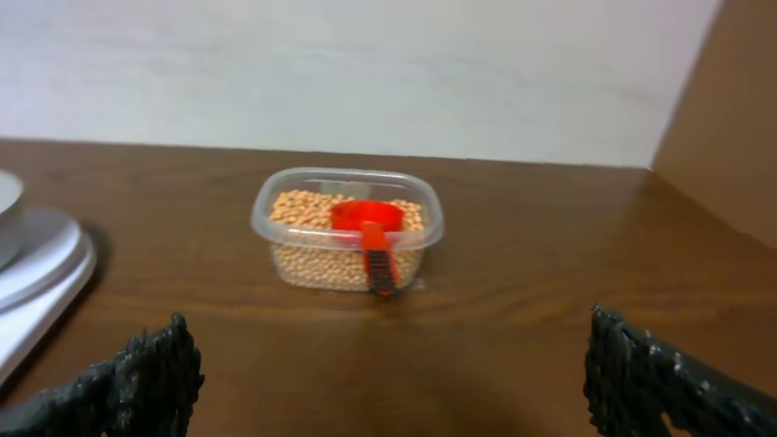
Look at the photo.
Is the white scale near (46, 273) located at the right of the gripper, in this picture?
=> no
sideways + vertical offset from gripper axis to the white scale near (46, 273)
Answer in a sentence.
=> The sideways and vertical offset from the gripper's axis to the white scale near (46, 273) is 253 millimetres left and 88 millimetres down.
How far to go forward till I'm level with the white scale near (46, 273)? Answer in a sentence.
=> The axial distance from the jaws to the white scale near (46, 273) is 173 millimetres.
